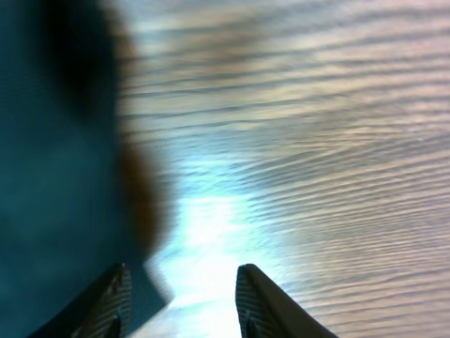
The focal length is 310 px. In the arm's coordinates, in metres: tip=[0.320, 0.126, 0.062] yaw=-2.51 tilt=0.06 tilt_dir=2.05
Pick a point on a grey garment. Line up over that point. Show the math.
Grey garment: pixel (8, 221)
Spot straight below the gripper: (184, 170)
Gap right in the image ≈ -0.101 m
Gap up in the image ≈ -0.034 m
Image right, in the arm's axes = (cos(yaw), sin(yaw)) = (cos(-2.51), sin(-2.51)) = (-0.807, -0.590)
Image up, in the arm's axes = (-sin(yaw), cos(yaw)) = (0.590, -0.807)
Move = gap right × image right + gap up × image up = -0.101 × (-0.807, -0.590) + (-0.034) × (0.590, -0.807) = (0.061, 0.087) m
Target = tip + move = (0.320, 0.126) + (0.061, 0.087) = (0.381, 0.213) m
Distance to move = √(0.061² + 0.087²) = 0.106 m
Lined up before the move (within 0.02 m)? 0.106 ≥ 0.02, so no
